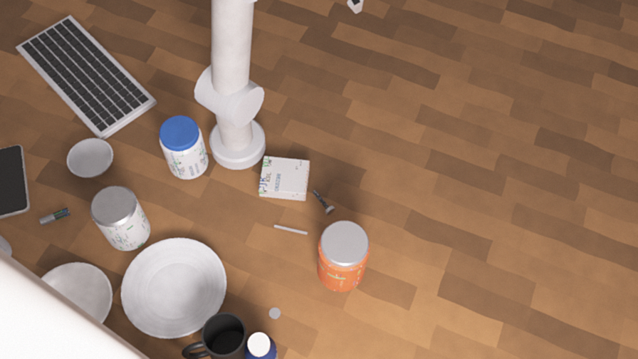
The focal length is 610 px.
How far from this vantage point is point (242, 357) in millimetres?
924

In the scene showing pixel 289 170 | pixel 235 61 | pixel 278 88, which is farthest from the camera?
pixel 278 88

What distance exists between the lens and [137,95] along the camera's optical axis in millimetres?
1187

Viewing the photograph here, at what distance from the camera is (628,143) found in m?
1.18

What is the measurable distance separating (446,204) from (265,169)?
33.6cm

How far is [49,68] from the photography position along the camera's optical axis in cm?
121.2

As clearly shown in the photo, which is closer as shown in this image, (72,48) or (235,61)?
(235,61)

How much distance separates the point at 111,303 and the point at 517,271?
68.3cm

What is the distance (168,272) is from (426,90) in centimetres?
61.4

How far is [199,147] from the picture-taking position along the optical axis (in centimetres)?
105.3

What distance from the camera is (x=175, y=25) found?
4.252ft

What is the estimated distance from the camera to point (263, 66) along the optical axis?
1250 mm

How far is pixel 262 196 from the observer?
1106 millimetres

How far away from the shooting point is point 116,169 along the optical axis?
1126mm

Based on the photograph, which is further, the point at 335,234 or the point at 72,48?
the point at 72,48

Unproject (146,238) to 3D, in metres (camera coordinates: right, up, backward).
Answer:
(-0.299, -0.102, -1.052)

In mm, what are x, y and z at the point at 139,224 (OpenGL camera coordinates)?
(-297, -75, -1007)

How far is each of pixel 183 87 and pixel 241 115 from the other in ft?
0.92

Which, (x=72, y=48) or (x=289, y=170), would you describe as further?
(x=72, y=48)

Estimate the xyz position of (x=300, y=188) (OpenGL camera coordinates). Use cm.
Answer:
(-3.2, -1.6, -108.5)

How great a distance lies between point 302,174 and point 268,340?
34.2 cm

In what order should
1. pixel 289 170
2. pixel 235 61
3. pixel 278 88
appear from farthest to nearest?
pixel 278 88
pixel 289 170
pixel 235 61

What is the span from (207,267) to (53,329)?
0.71 metres
